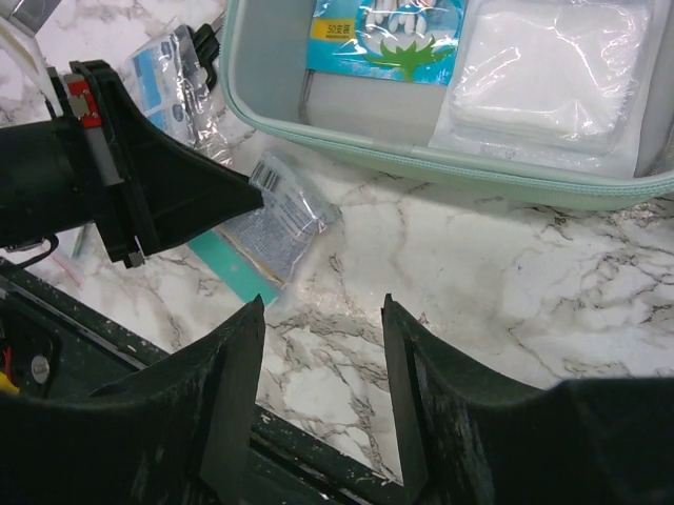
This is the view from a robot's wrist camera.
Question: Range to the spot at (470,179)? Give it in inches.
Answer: It's roughly 6.9 in from the lens.

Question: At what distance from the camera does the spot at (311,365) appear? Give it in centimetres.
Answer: The spot at (311,365) sits about 29.2 cm away.

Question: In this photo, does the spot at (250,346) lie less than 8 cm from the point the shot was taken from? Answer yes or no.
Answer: No.

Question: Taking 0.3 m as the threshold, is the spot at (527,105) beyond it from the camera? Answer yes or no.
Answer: No.

